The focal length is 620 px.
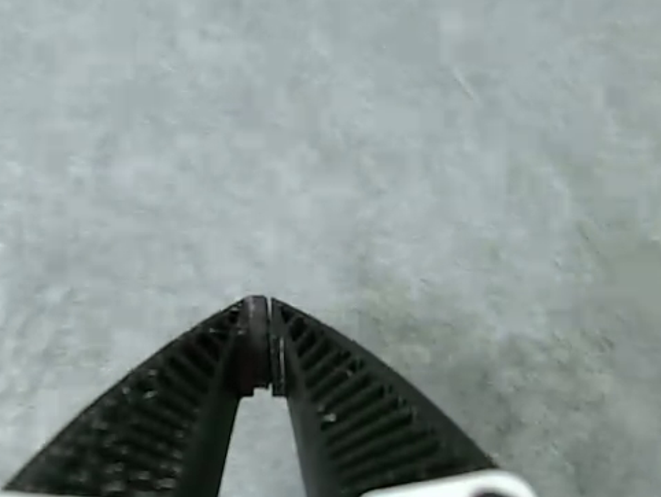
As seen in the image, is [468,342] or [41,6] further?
[41,6]

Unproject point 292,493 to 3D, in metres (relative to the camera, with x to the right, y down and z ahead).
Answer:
(-0.009, 0.058, 0.153)

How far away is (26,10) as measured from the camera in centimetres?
21.0

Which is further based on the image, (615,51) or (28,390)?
(615,51)

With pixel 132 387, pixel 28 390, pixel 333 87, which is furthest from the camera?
pixel 333 87

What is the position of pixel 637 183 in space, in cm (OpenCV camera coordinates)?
(8.6, -1.9, 18.1)

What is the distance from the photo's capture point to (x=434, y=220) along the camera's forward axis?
0.178 meters

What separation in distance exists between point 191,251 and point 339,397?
90 mm

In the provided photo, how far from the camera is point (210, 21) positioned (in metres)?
0.206

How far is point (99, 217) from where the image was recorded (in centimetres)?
18.1

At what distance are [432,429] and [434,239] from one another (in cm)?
9.0

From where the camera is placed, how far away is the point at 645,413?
0.159m

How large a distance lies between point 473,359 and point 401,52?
0.323ft

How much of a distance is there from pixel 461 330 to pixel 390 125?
6.5 centimetres

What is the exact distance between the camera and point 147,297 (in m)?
0.172

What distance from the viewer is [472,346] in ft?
0.542

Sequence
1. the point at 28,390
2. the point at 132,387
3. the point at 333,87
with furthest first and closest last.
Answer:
the point at 333,87 → the point at 28,390 → the point at 132,387

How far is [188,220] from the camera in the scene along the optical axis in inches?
7.07

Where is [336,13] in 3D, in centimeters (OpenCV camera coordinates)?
(0.2, -7.9, 20.6)

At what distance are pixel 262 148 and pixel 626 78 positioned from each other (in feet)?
0.369

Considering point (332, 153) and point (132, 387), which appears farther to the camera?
point (332, 153)

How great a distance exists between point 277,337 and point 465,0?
0.468 feet

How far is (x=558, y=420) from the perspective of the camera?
158mm
